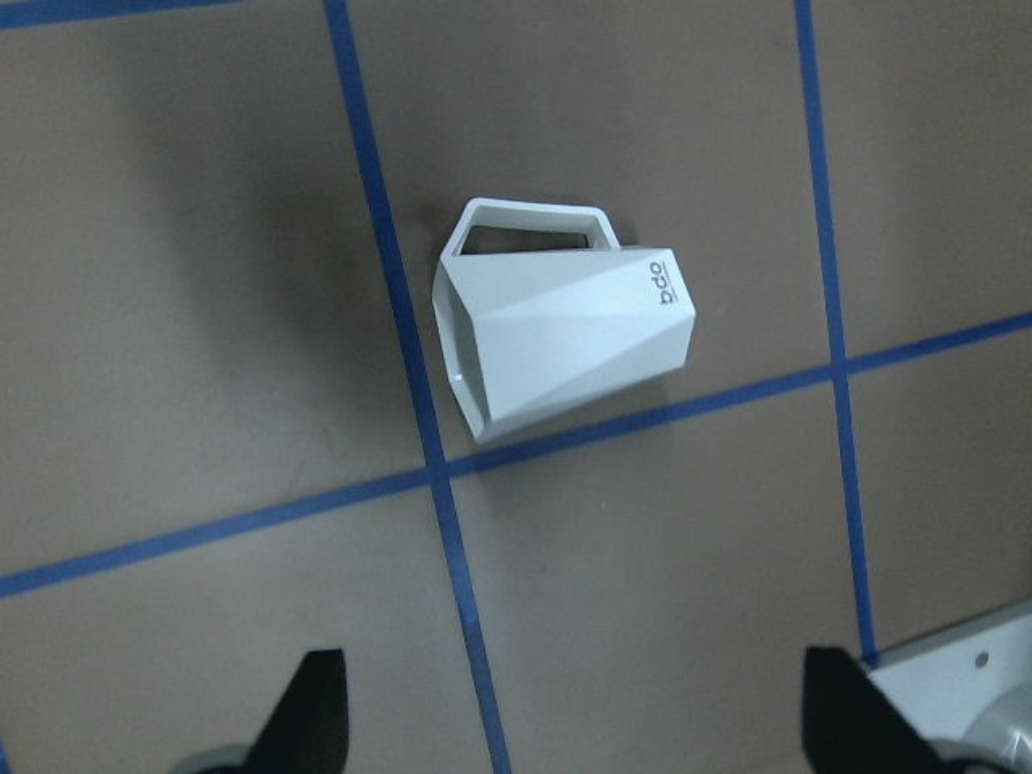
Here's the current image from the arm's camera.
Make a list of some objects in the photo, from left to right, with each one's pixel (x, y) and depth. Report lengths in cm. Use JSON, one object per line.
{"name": "white plastic holder", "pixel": [526, 339], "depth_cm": 30.6}
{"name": "white plastic holder", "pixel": [948, 684], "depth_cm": 49.1}

